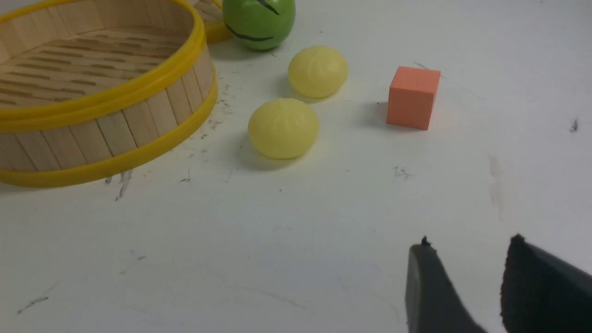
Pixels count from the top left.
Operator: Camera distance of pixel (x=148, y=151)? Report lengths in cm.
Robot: Maybe 32.7 centimetres.
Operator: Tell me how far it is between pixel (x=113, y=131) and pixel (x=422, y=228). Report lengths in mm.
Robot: About 225 millimetres apart.
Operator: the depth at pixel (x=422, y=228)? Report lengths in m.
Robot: About 0.269 metres from the camera.
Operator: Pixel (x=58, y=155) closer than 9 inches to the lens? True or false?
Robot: False.
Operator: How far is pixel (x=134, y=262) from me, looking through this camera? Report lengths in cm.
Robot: 26.1 centimetres.
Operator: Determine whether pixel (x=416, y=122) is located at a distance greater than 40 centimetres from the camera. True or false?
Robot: False.
